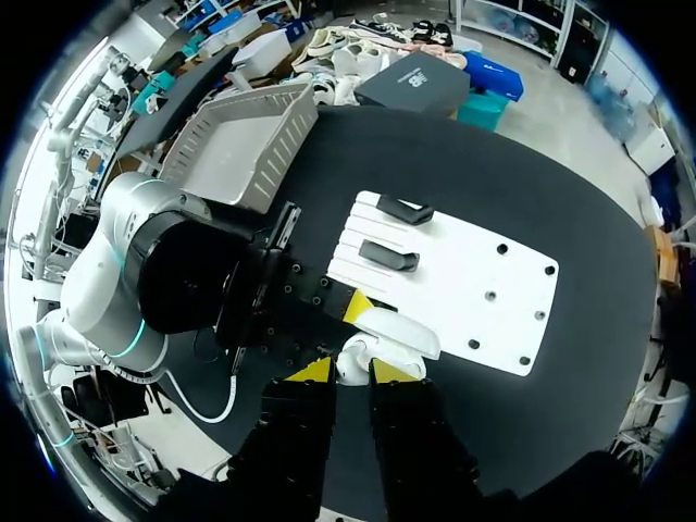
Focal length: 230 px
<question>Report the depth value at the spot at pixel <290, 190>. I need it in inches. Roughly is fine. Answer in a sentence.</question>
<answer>Along the camera's viewing axis, the spot at pixel <290, 190> is 13 in out.</answer>
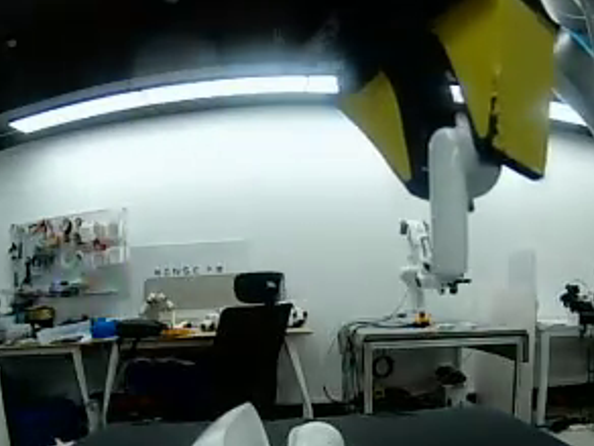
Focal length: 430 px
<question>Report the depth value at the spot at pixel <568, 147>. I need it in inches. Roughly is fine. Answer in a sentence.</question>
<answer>Along the camera's viewing axis, the spot at pixel <568, 147> is 132 in out.</answer>
